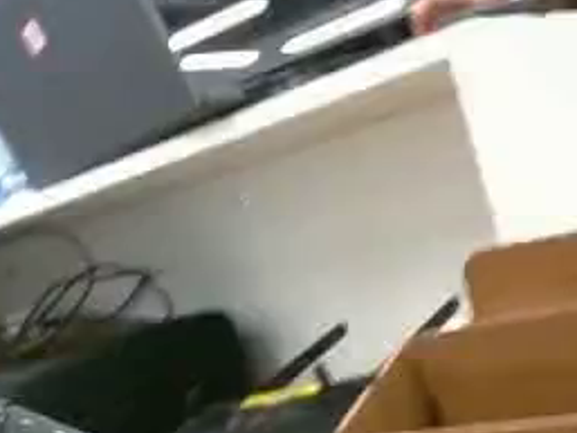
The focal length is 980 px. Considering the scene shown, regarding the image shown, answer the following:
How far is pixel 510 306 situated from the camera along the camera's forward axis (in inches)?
12.40

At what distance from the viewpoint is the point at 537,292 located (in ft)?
1.011

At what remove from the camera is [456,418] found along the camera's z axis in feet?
0.992

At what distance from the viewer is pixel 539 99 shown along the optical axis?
1.783ft

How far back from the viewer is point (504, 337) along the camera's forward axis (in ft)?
0.945

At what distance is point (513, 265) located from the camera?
12.35 inches
